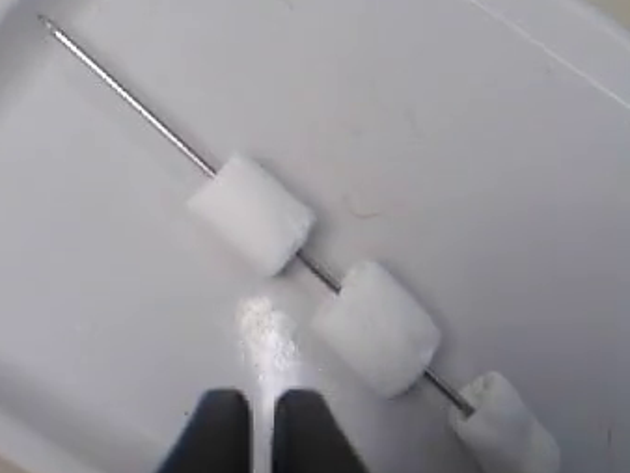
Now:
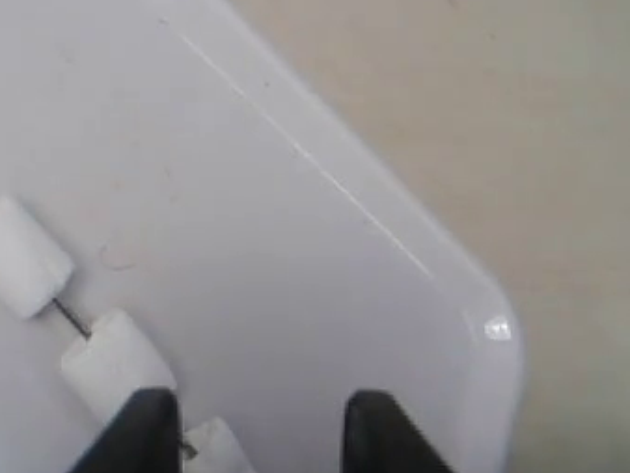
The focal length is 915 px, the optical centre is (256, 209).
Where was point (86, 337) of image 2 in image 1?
[337, 292]
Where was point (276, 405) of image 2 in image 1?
[564, 353]
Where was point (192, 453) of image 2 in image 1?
[469, 411]
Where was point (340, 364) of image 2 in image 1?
out of view
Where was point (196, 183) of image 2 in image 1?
[442, 116]
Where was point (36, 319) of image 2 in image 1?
[281, 276]
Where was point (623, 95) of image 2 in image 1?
out of view
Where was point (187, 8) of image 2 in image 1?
out of view
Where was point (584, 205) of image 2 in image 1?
out of view
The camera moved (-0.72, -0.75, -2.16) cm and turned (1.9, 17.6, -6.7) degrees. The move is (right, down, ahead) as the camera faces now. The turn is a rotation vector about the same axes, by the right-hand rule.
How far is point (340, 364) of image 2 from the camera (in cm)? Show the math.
Same point in image 1: out of view, so can't triangulate
Depth by eye ≈ 29.5 cm
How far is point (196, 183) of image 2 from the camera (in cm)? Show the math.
Same point in image 1: (442, 116)
Lens distortion: small
Without the rotation = (442, 116) rotated by (-1.9, -17.6, 6.7) degrees = (166, 154)
Parallax in x = 166 − 196 = -30 px
Pixels from centre = 166 − 256 = -90 px
Depth = (focal length × move right − pixels from centre × move ahead) ÷ parallax = (915 × (-0.72) − (-90) × (-2.16)) ÷ (-30) = (-658.8 − 194.4) ÷ (-30) = -853.2 ÷ (-30) = 28.4 cm
